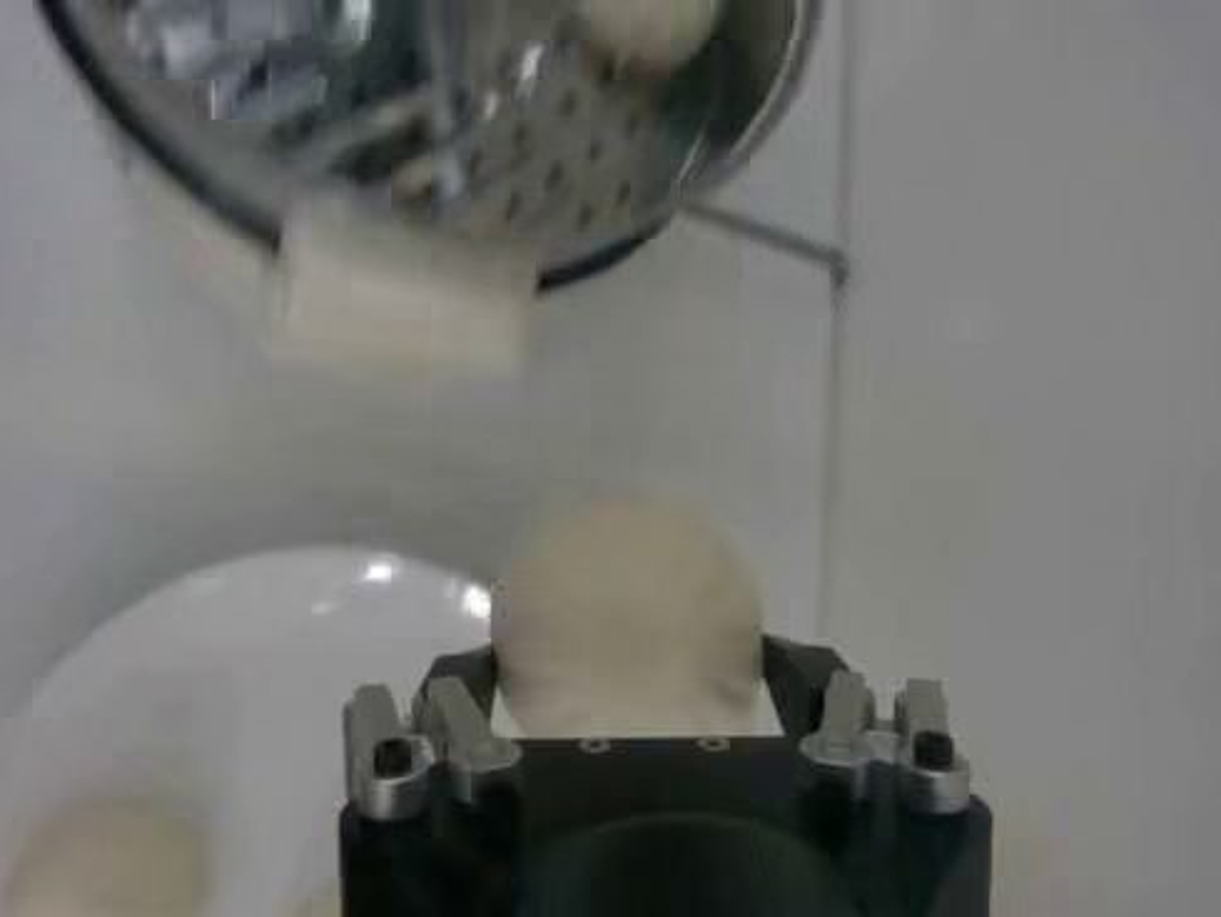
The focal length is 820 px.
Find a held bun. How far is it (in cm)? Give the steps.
Position in the image: (621, 601)
Endpoints: (494, 627), (762, 612)
Span in pixels = √((762 − 494)² + (627 − 612)²) = 268 px
Physical span ≈ 7.7 cm
Distance = focal length × physical span ÷ span in pixels = 820 × 7.7 ÷ 268 = 23.6 cm
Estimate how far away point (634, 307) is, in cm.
52.7
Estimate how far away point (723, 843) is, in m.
0.13
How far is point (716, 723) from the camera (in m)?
0.23
